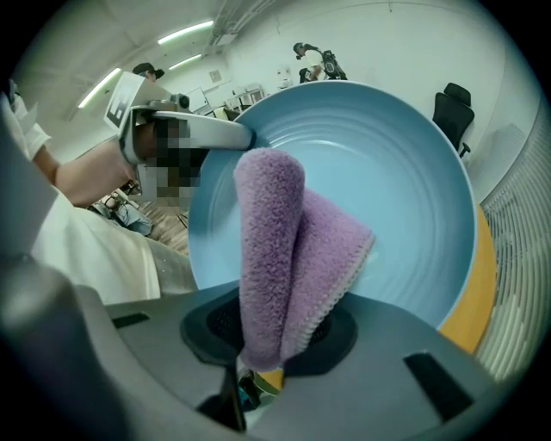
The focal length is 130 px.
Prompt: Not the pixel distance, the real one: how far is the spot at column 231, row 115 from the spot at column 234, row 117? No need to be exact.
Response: roughly 2 in

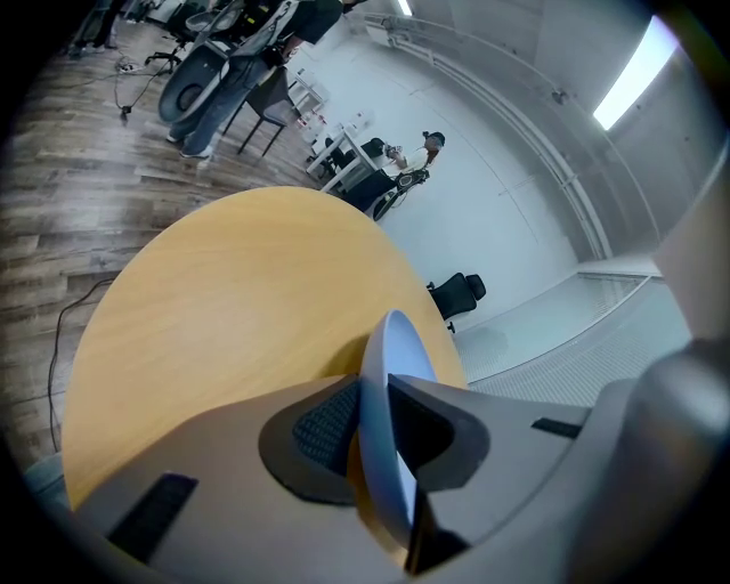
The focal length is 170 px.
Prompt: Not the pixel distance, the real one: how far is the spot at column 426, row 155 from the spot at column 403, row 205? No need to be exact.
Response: roughly 37 in

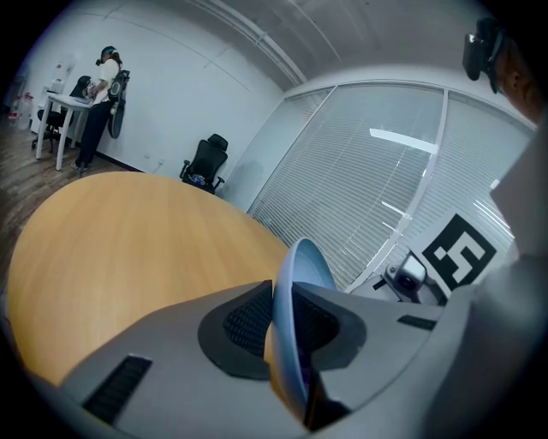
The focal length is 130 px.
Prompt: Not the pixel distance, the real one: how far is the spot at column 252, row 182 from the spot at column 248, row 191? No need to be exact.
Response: roughly 5 in

